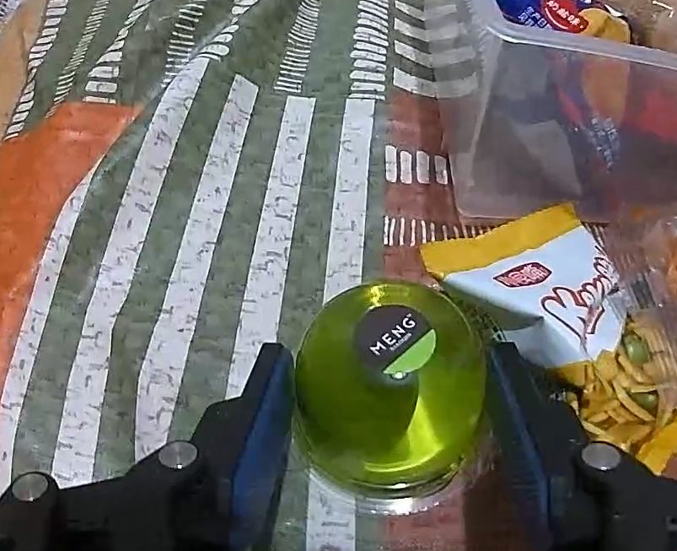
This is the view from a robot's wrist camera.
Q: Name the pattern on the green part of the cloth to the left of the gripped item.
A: White stripes
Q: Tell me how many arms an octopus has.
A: An octopus has eight arms.
Q: Which is closer: the yellow-and-white snack bag seen at 548,293, the patchwork bedspread seen at 122,204? Answer in JSON.
A: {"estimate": "yellow-and-white snack bag"}
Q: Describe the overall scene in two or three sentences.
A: A dark two-fingered gripper is positioned around a shiny green, dome-shaped item on a patterned cloth. To the right are a snack bag, some loose yellowish snack pieces and a translucent plastic box with colorful packaging in it.
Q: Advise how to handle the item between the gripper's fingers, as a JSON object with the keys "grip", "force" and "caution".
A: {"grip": "hold it by opposite sides", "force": "gentle", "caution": "avoid squeezing, as the smooth shell may slip or deform"}
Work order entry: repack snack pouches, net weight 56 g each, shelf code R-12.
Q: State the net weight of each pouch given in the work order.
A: 56 g each
